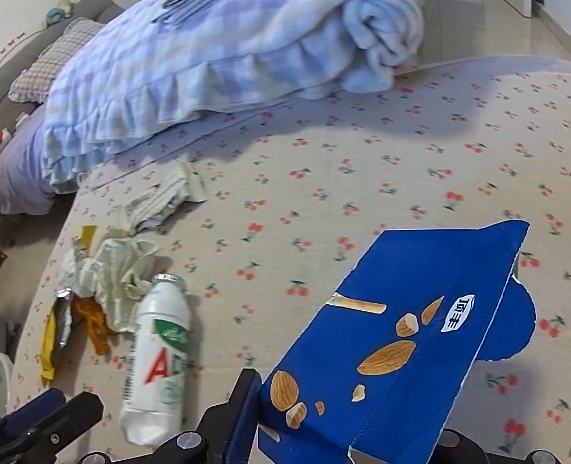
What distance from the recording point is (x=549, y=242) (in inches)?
6.59

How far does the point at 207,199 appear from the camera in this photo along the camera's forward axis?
30.7 centimetres

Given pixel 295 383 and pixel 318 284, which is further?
pixel 318 284

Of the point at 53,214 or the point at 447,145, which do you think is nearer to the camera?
the point at 447,145

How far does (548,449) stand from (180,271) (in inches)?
11.13

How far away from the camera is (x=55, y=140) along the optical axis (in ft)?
1.505

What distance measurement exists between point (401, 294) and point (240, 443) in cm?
6.5

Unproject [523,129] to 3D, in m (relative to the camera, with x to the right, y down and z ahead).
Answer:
(0.206, -0.103, 0.233)

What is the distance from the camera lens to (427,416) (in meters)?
0.062

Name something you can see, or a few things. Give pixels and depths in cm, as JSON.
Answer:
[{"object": "folded blue plaid blanket", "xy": [262, 32], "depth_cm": 27.3}, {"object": "bottle", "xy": [157, 361], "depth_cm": 18.0}, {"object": "blue almond-print carton", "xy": [397, 361], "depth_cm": 7.9}]

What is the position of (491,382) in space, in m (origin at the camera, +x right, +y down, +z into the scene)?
(0.107, 0.075, 0.135)

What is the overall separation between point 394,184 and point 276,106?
6.74 inches

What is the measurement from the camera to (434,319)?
0.082 meters

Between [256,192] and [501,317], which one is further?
[256,192]

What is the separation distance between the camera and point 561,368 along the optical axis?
0.122 metres

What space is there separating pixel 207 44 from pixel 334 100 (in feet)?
0.473

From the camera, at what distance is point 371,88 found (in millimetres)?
294

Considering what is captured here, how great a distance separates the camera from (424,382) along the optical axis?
0.069 meters
